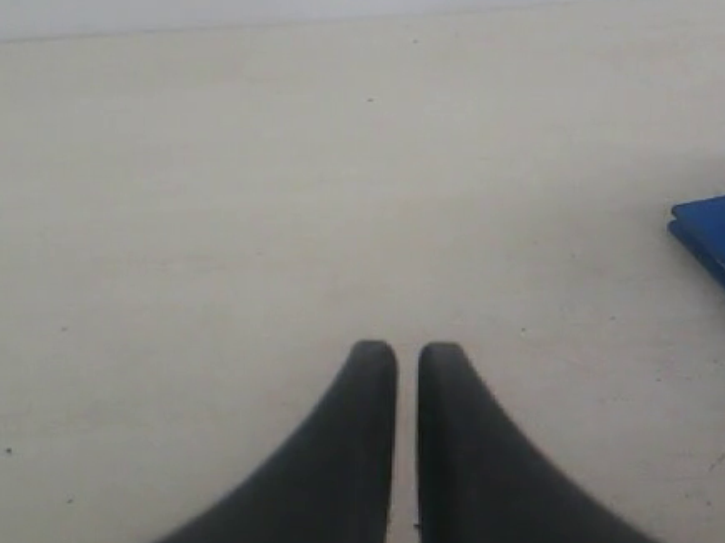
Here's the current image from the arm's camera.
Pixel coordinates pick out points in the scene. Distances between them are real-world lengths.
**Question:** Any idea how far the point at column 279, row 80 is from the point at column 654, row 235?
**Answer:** 302 mm.

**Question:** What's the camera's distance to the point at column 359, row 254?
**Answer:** 436 mm.

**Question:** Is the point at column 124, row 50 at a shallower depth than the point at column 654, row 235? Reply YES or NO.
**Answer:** NO.

